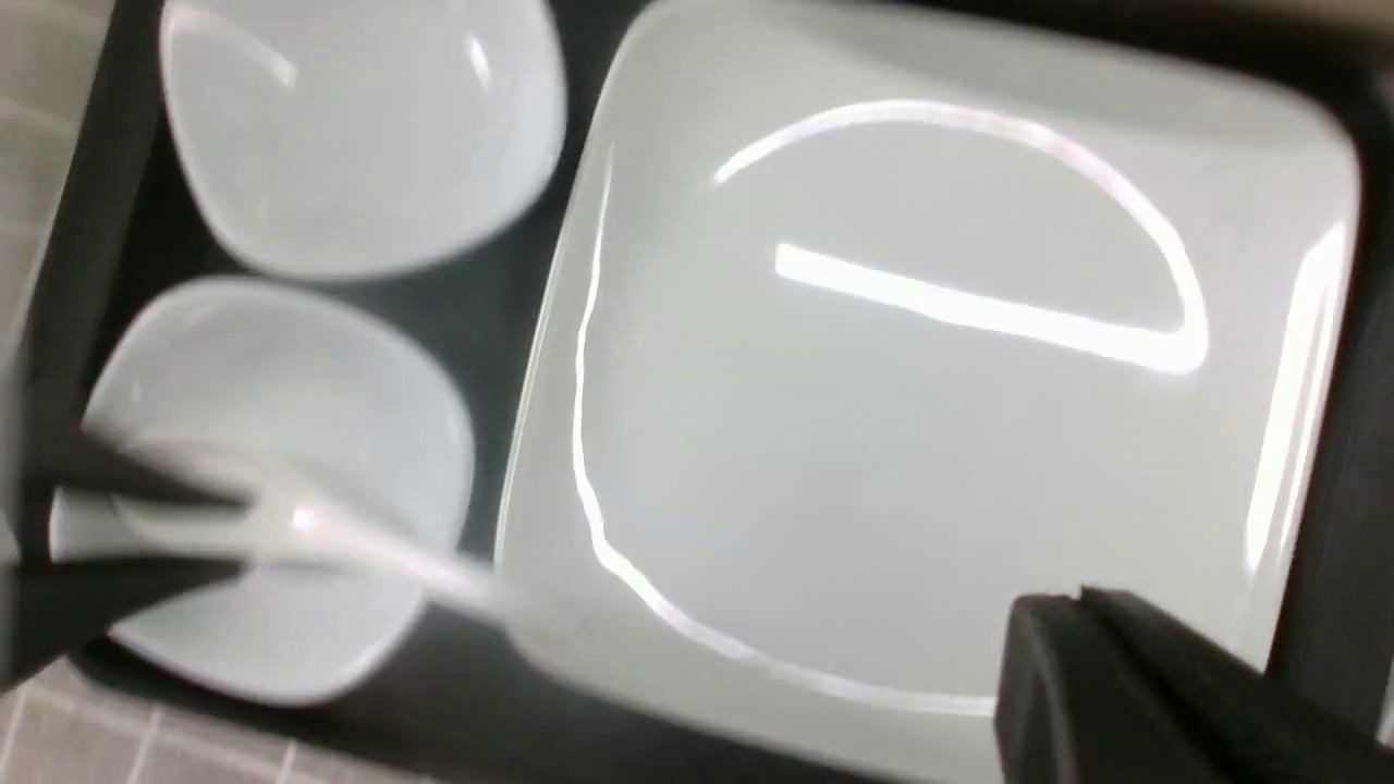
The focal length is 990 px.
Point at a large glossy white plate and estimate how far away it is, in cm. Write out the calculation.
Position in the image: (945, 292)
Edges: (542, 314), (1307, 475)
Apparent span = √((1307 - 542)² + (475 - 314)²) = 782 px
Physical span ≈ 24.3 cm
Depth = focal length × physical span / apparent span = 990 × 24.3 / 782 = 30.8 cm
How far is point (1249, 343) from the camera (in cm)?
31.1
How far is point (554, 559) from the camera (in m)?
0.322
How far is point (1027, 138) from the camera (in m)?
0.321
